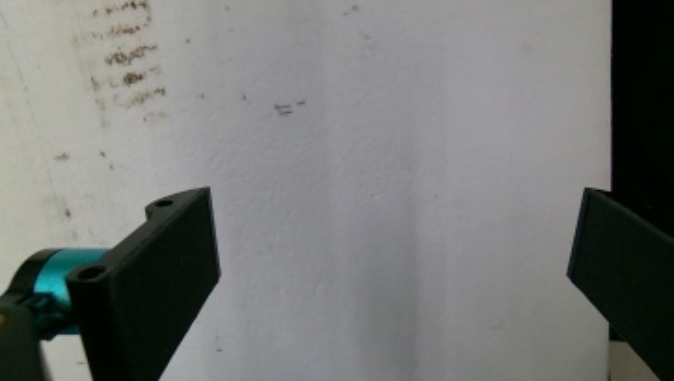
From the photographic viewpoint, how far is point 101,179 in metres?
0.228

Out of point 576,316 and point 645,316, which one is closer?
point 645,316

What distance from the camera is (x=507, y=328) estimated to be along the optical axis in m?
0.220

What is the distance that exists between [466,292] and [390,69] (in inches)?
4.97

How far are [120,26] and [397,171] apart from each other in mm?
160

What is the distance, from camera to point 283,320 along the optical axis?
0.232 metres

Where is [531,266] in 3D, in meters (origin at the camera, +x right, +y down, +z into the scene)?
(0.105, 0.041, 0.212)

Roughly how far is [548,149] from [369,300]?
0.124m

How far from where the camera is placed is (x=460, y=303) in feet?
0.722

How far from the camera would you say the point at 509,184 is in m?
0.206

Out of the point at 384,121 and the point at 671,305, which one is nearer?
the point at 671,305

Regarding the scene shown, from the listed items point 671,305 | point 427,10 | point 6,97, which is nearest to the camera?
point 671,305

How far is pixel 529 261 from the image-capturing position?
0.695 feet

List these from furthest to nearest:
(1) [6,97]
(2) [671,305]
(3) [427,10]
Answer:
1. (1) [6,97]
2. (3) [427,10]
3. (2) [671,305]

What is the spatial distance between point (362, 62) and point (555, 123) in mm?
102

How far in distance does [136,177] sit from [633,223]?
225 millimetres

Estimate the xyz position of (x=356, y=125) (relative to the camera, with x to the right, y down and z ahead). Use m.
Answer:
(0.010, -0.033, 0.209)

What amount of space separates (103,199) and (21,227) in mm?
54

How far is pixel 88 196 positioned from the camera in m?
0.231

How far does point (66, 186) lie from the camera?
9.10 inches

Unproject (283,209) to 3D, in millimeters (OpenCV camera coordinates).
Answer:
(-28, 10, 220)

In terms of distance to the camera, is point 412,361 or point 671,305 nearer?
point 671,305

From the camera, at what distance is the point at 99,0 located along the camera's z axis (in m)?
0.211
